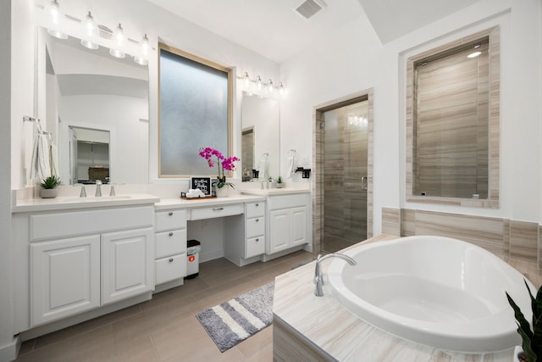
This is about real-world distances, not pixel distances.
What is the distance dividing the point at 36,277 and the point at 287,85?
3.43 metres

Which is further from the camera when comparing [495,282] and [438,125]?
[438,125]

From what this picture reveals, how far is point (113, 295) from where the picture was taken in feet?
5.22

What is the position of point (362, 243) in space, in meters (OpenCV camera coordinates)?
(0.79, 0.54, 1.85)

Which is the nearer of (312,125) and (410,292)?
(410,292)

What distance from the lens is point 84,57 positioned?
1.98 meters

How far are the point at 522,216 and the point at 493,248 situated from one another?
0.32m

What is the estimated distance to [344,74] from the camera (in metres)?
2.66

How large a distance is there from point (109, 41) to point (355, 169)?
9.87 feet

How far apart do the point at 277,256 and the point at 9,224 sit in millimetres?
2370

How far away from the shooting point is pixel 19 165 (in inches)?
56.7

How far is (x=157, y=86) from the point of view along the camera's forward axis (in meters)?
2.37

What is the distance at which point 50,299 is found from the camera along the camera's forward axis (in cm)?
137

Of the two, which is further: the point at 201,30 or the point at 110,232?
the point at 201,30

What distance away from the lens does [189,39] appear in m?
2.55

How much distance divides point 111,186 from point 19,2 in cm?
140

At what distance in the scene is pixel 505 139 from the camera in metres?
1.64

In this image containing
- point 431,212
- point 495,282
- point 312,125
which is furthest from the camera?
point 312,125

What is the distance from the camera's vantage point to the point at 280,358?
94 cm

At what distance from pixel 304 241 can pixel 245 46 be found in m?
2.88

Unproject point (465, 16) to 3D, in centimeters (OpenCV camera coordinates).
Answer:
(161, -136, 177)

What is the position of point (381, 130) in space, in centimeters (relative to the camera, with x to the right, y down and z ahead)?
(118, -54, 229)

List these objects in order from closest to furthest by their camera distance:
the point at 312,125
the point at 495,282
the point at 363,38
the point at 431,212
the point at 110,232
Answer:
the point at 495,282
the point at 110,232
the point at 431,212
the point at 363,38
the point at 312,125
